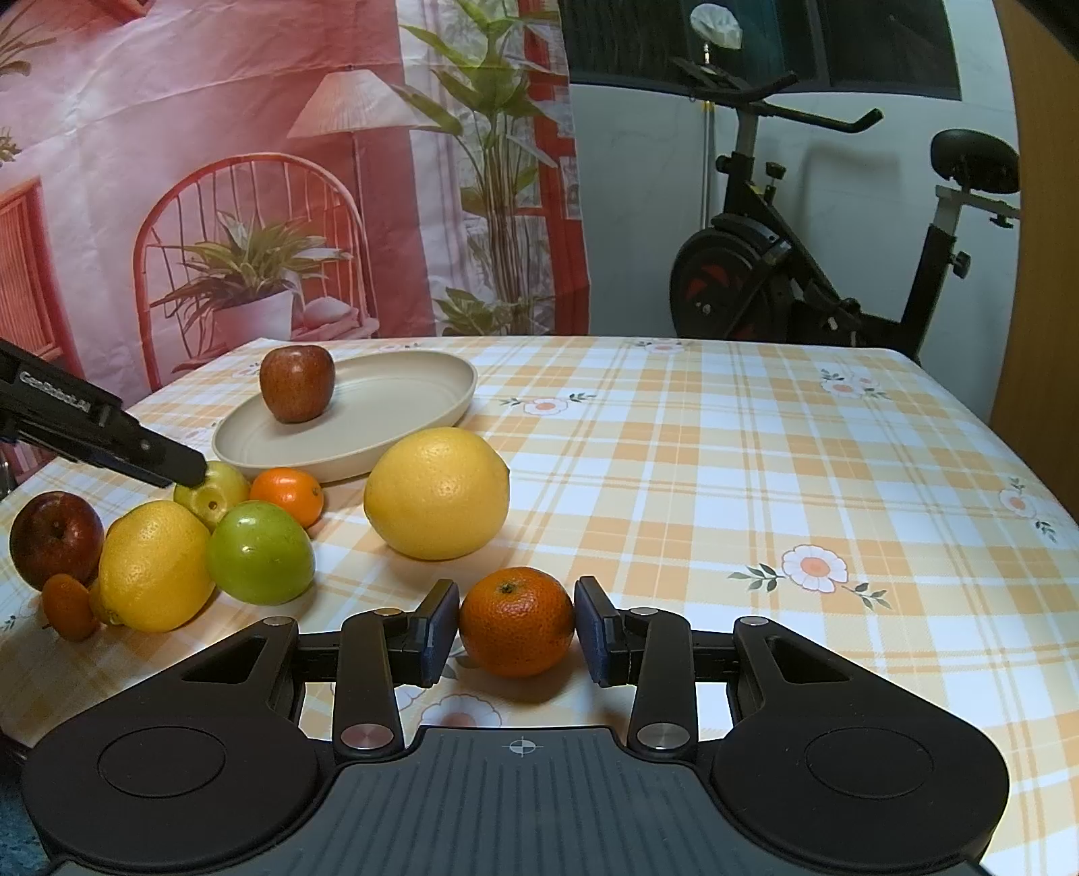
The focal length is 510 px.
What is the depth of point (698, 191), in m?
1.42
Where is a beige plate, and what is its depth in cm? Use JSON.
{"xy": [388, 397], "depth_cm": 38.8}
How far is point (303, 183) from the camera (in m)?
0.69
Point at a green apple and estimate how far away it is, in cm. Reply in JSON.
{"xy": [260, 554], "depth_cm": 18.2}
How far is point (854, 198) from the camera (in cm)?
98.4
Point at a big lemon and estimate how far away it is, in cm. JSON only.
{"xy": [436, 497], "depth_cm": 19.2}
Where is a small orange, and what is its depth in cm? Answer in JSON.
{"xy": [514, 622], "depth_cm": 13.4}
